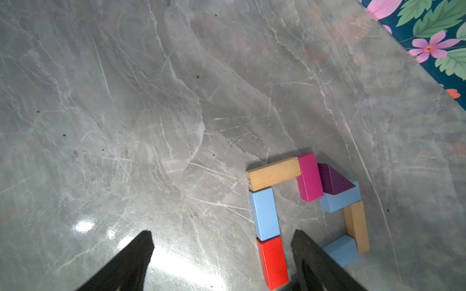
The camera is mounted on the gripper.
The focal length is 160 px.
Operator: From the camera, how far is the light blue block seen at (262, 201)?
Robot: ~21.5 centimeters.
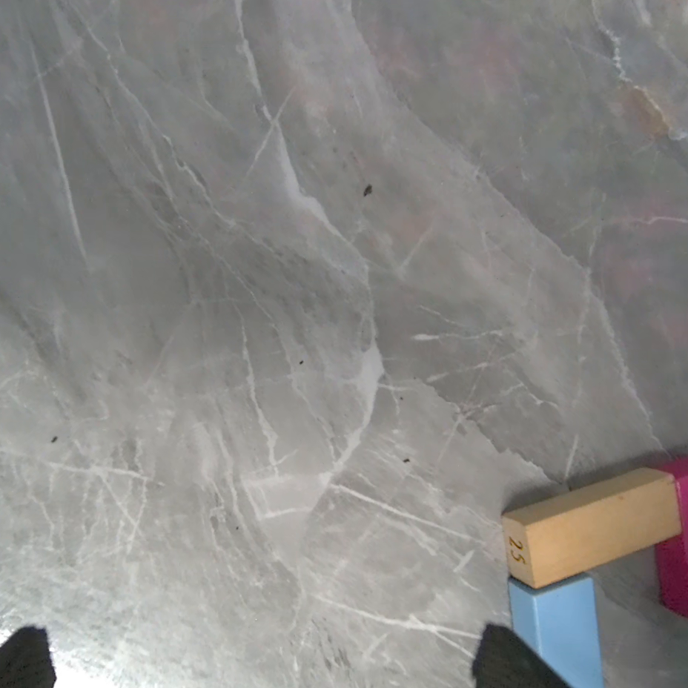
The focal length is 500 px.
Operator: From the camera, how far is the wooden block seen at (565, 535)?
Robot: ~19.8 centimeters.
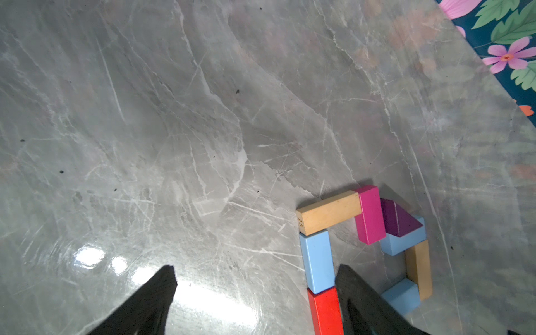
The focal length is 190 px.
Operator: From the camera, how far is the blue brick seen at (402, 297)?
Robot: ~24.1 centimeters.
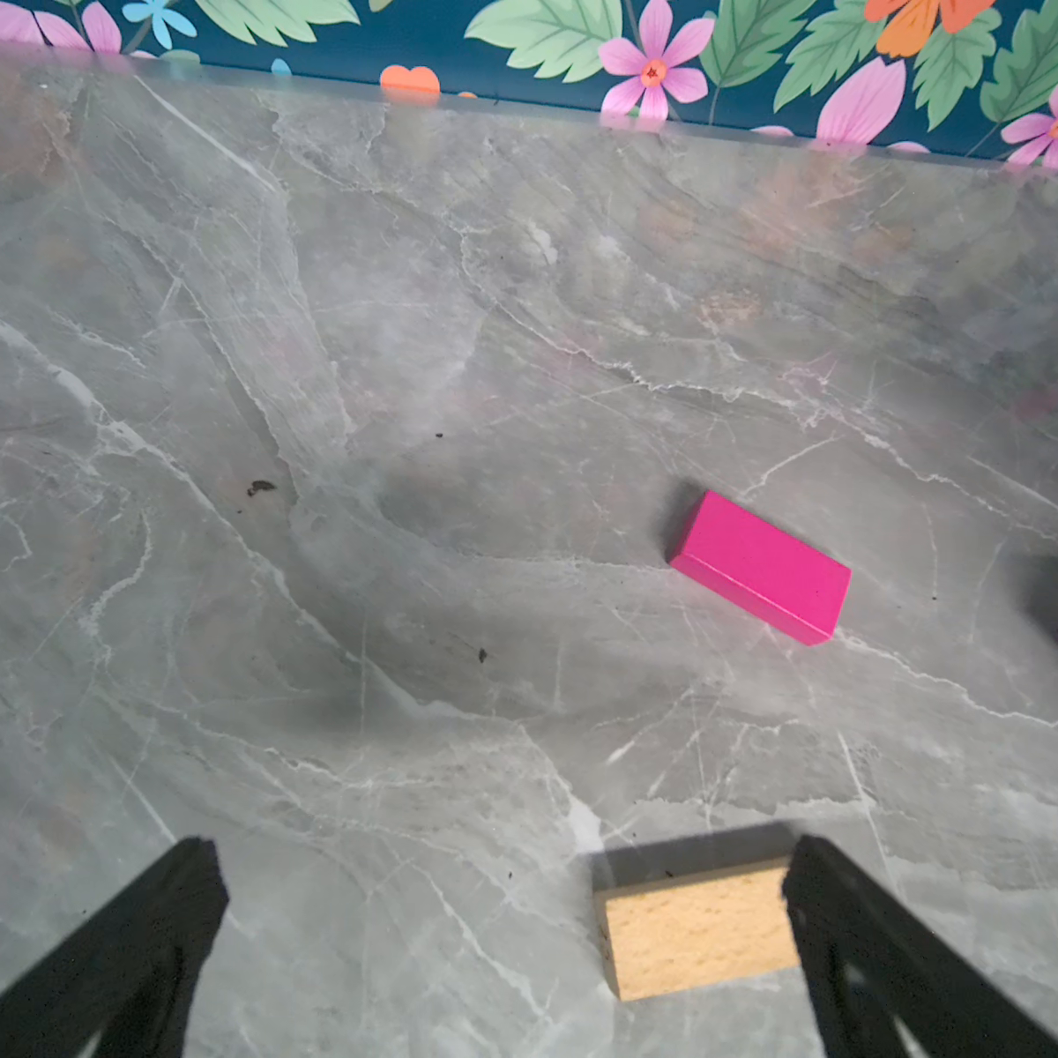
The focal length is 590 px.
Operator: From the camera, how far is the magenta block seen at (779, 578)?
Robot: ~22.0 centimeters.
